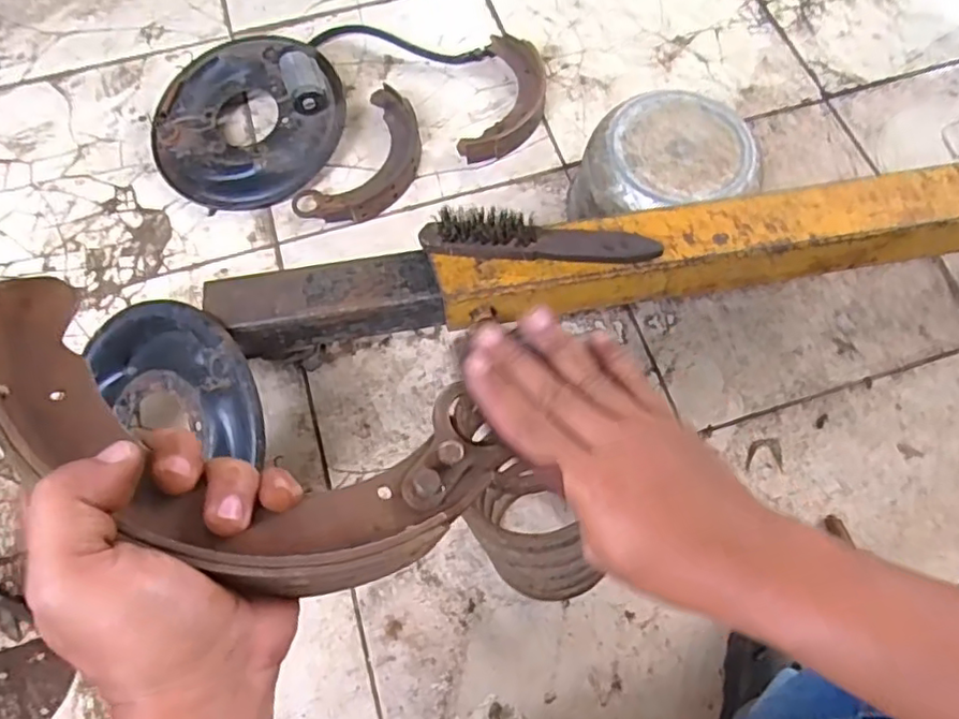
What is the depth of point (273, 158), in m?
0.863
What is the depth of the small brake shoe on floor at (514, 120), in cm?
93.8
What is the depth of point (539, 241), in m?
0.623
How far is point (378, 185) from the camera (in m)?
0.886
